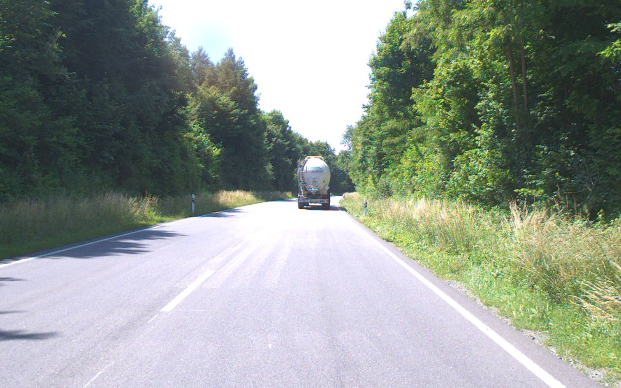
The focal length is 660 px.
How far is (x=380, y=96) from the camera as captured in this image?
46.6 metres

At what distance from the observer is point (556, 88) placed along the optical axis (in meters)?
18.6

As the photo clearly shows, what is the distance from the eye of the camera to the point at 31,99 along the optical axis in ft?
89.5

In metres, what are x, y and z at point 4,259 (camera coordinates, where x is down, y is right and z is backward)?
(1.25, -6.10, -13.48)

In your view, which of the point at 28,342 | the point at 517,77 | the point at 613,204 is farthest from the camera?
the point at 517,77

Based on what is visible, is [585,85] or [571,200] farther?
[585,85]

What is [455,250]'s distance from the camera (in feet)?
50.7

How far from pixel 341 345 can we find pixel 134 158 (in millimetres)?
35898

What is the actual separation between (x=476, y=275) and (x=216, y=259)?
5598 mm

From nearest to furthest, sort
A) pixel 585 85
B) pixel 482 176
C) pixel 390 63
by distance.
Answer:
pixel 585 85 → pixel 482 176 → pixel 390 63

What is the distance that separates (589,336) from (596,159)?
9.27 metres

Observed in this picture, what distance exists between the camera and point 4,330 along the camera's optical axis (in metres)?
7.07

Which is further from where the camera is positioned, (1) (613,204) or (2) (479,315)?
(1) (613,204)

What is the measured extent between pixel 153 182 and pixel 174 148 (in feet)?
16.0

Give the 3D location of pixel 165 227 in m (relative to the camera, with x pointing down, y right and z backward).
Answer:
(1.16, -5.25, -24.35)

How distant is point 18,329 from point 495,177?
16.6 m

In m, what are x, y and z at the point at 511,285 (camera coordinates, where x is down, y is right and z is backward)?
(1.33, 3.06, -10.03)

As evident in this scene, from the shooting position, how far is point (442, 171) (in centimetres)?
3375

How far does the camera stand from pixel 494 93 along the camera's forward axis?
23.6 m

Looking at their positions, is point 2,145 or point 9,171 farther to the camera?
point 9,171

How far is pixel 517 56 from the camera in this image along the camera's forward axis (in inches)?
868

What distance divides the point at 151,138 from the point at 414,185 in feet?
60.7

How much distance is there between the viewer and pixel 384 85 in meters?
46.0
